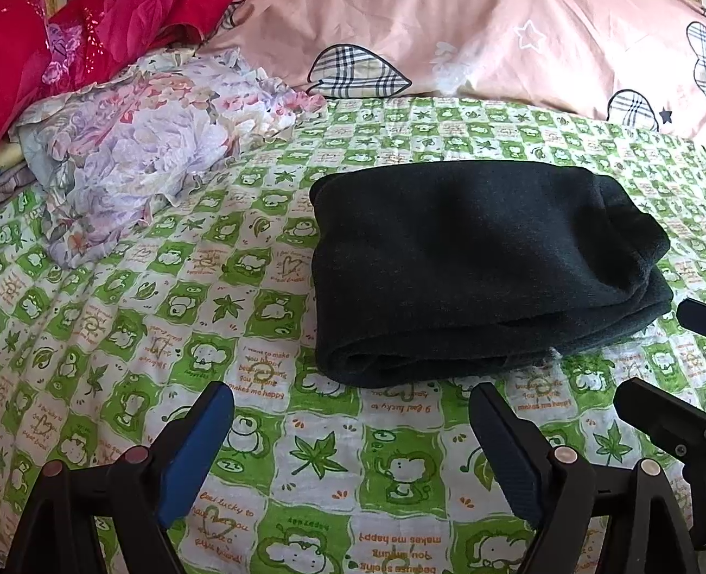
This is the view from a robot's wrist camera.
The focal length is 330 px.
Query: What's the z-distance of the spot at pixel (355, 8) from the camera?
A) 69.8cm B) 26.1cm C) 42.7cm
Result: C
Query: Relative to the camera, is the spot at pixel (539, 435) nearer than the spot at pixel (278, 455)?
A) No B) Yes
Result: B
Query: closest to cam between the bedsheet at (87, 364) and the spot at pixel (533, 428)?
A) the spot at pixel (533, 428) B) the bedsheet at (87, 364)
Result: A
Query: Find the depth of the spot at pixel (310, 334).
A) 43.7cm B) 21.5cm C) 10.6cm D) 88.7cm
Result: B
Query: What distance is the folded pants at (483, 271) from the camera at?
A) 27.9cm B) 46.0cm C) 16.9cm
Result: C
